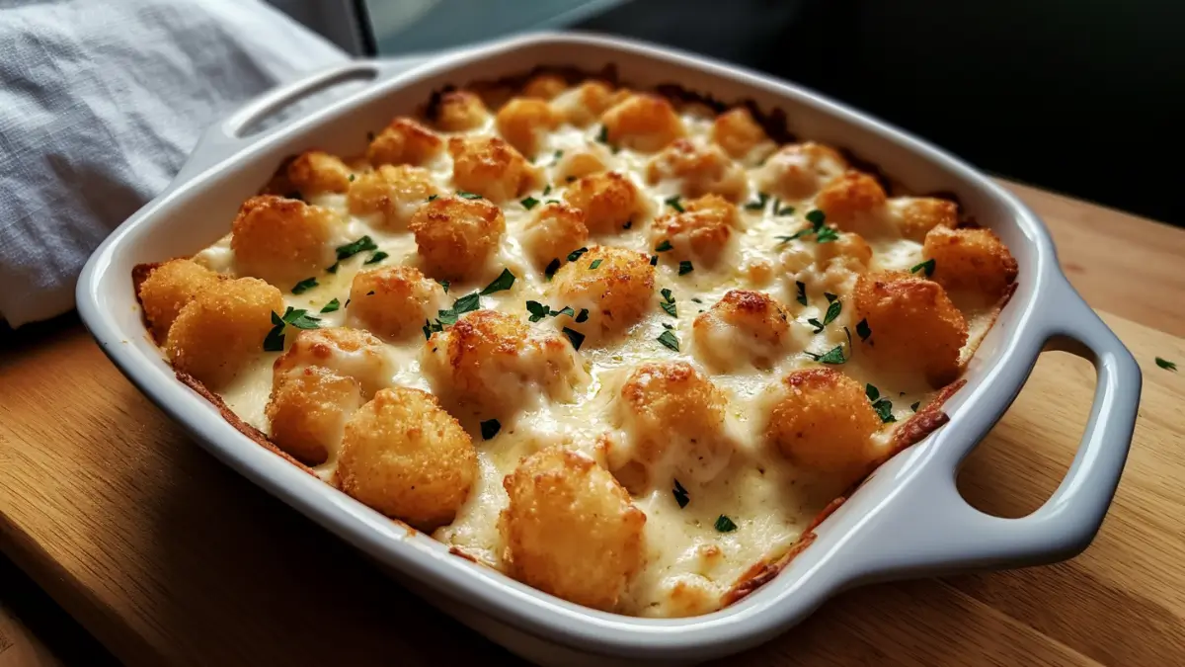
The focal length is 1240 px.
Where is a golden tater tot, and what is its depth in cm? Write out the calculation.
Position in the image: (571, 529)
Endpoints: (526, 458), (616, 603)
Apparent size = sqrt((616 - 526)**2 + (603 - 458)**2) = 171 px
Physical size ~ 4.1 cm
Distance from the camera = focal length * physical size / apparent size = 1240 * 4.1 / 171 = 29.7 cm
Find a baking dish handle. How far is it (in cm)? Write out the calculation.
Position in the image: (1068, 508)
Endpoints: (879, 579), (1131, 354)
Apparent size = sqrt((1131 - 879)**2 + (579 - 354)**2) = 338 px
Physical size ~ 8.2 cm
Distance from the camera = focal length * physical size / apparent size = 1240 * 8.2 / 338 = 30.1 cm
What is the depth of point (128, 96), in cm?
43.9
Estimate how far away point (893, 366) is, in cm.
36.9
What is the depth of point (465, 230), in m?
0.393
